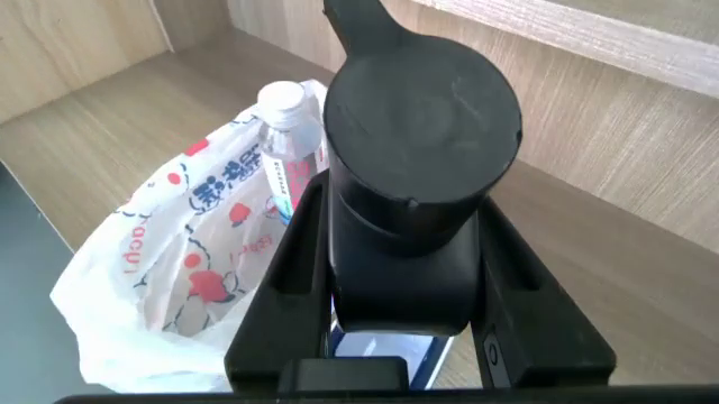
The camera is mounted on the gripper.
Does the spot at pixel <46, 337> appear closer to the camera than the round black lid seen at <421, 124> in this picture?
no
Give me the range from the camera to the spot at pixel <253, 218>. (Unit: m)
0.453 m
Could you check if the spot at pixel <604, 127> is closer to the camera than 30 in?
yes
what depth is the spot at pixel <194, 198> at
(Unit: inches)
14.9 in
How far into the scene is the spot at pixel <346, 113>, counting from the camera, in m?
0.063 m
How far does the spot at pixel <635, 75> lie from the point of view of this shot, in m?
0.377 m
